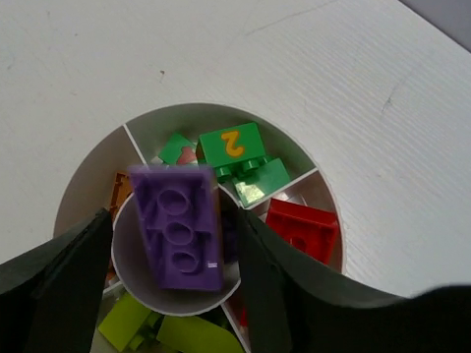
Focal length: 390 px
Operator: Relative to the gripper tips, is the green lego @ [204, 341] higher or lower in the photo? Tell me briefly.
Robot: The green lego @ [204, 341] is lower in the photo.
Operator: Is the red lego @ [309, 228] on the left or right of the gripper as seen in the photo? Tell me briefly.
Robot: Relative to the gripper, the red lego @ [309, 228] is on the right.
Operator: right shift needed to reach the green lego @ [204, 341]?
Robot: yes
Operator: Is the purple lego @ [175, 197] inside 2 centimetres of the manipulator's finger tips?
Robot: yes
